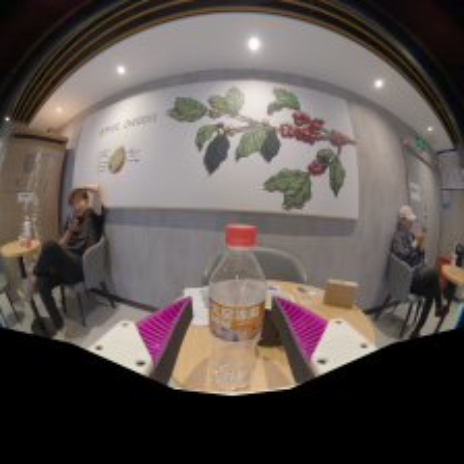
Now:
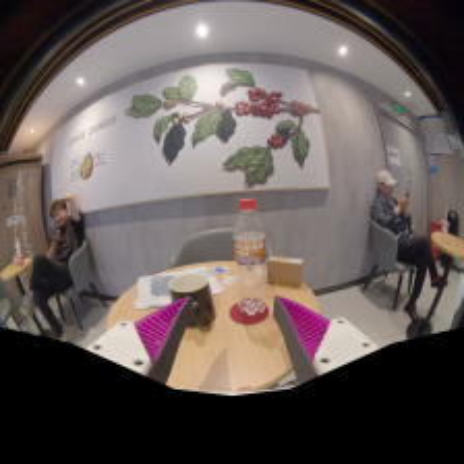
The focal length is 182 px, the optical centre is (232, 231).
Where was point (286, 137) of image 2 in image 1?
[325, 165]
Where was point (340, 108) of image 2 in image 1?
[373, 142]
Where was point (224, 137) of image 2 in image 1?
[268, 156]
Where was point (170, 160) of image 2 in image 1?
[211, 170]
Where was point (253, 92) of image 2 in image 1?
[298, 115]
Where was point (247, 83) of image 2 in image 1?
[292, 106]
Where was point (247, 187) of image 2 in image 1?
[284, 209]
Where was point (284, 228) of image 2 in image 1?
[313, 254]
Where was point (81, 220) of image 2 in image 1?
[103, 215]
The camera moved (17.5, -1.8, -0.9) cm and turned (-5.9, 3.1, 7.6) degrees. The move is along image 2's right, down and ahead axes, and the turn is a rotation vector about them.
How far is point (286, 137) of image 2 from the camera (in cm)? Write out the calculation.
Same point in image 1: (325, 165)
Lens distortion: too large to triangulate
Depth ≈ 124.5 cm
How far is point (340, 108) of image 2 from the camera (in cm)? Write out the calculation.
Same point in image 1: (373, 142)
Lens distortion: too large to triangulate
Depth ≈ 119.5 cm
